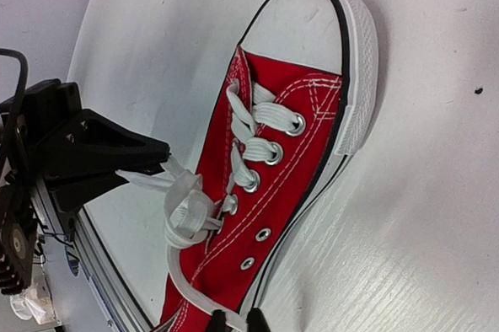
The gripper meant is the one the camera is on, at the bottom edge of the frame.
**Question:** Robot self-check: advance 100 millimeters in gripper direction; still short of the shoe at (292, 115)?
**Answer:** no

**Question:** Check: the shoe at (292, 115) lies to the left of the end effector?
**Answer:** no

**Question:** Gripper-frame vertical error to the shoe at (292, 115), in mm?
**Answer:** up: 57 millimeters

